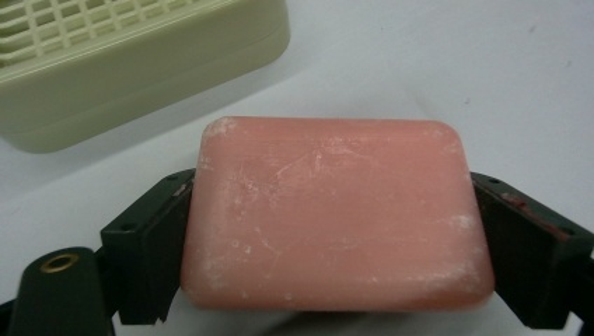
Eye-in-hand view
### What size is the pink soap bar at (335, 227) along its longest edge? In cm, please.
7.1

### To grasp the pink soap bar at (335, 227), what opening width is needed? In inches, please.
1.9

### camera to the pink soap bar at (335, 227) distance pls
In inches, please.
2.8

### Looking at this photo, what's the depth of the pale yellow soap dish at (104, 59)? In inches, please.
3.8

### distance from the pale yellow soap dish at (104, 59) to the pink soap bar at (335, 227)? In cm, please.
8.9

